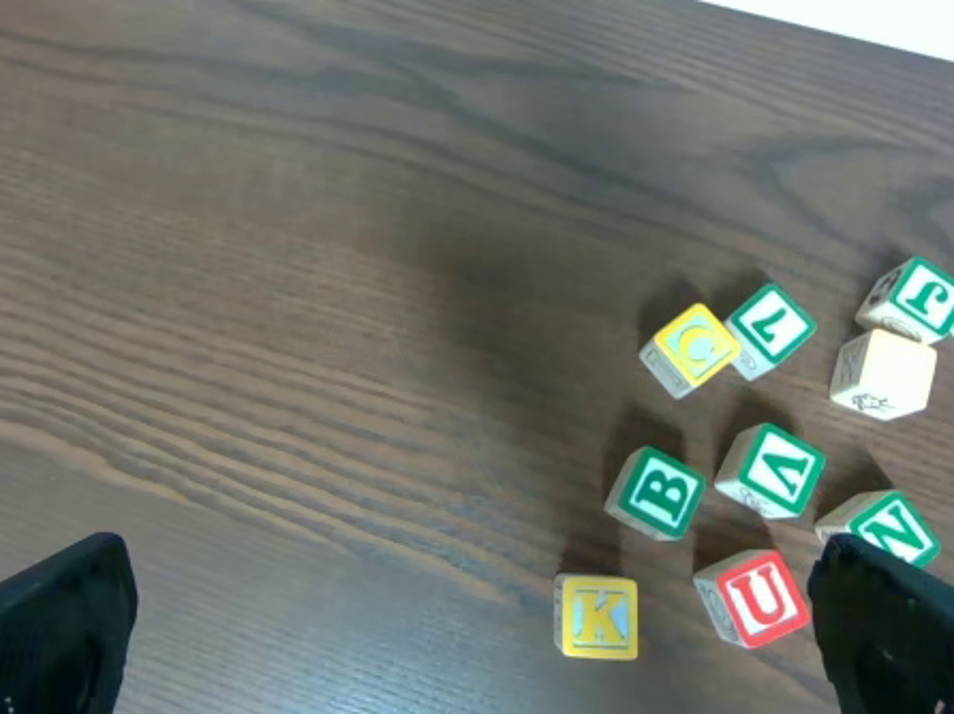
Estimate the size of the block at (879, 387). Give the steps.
Real size ≈ 3.9 cm
Edge pixels: (870, 416), (896, 337)
Apparent size = √((896 − 870)² + (416 − 337)²) = 83 px
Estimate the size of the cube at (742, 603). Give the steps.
Real size ≈ 3.8 cm
Edge pixels: (711, 619), (792, 579)
Apparent size = √((792 − 711)² + (619 − 579)²) = 90 px
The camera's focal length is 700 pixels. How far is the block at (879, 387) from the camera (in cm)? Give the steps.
Depth = focal length × real size / apparent size = 700 × 3.9 / 83 = 32.9 cm
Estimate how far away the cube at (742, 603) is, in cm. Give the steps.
Depth = focal length × real size / apparent size = 700 × 3.8 / 90 = 29.6 cm
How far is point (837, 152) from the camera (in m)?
0.379
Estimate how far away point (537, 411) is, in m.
0.334
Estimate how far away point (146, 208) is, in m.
0.364
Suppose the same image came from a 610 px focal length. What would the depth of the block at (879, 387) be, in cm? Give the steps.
Depth = focal length × real size / apparent size = 610 × 3.9 / 83 = 28.7 cm
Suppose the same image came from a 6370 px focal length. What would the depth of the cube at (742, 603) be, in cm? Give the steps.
Depth = focal length × real size / apparent size = 6370 × 3.8 / 90 = 269.0 cm
